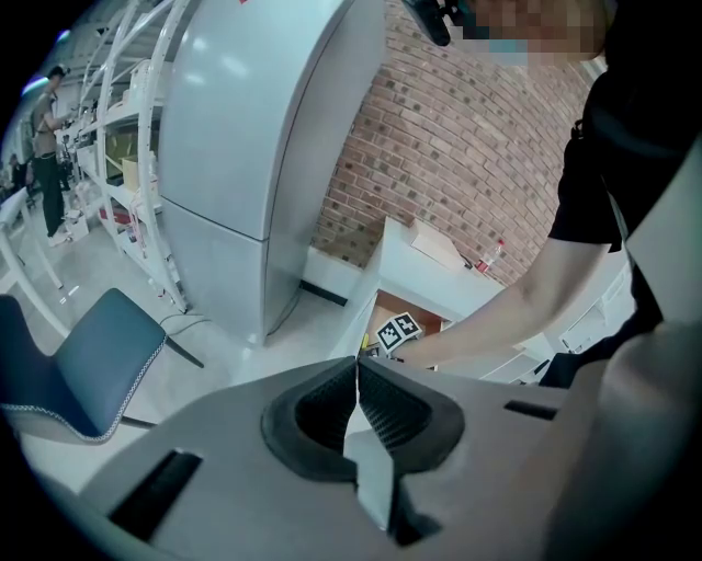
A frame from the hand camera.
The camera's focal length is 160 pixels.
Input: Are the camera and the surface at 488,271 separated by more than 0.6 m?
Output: yes
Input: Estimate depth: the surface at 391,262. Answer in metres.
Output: Around 0.503 m.
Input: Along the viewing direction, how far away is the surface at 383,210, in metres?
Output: About 0.891 m from the camera.
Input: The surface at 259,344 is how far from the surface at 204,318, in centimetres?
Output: That's roughly 37.9 cm.
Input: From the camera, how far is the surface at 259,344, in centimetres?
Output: Close to 80.6 cm.
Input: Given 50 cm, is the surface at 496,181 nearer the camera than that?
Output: no
